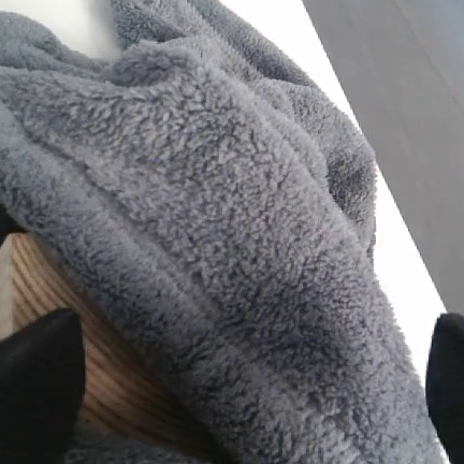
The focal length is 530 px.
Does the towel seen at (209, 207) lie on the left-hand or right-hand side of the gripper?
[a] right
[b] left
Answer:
[b] left
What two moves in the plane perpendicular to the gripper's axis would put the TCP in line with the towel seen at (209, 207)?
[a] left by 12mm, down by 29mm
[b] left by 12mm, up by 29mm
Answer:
[b] left by 12mm, up by 29mm
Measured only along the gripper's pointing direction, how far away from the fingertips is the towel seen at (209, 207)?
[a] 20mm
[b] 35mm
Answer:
[b] 35mm
